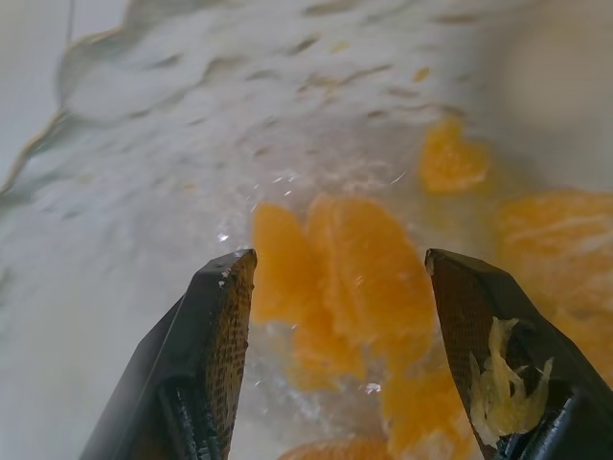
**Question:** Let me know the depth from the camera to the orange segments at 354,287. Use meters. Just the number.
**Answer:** 0.101

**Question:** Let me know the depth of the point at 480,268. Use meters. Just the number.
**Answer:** 0.083

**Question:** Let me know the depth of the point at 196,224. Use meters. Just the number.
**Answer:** 0.128

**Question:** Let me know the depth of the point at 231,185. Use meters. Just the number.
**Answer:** 0.122

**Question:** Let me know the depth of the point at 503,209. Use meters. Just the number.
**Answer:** 0.096

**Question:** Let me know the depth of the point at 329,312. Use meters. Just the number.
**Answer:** 0.106

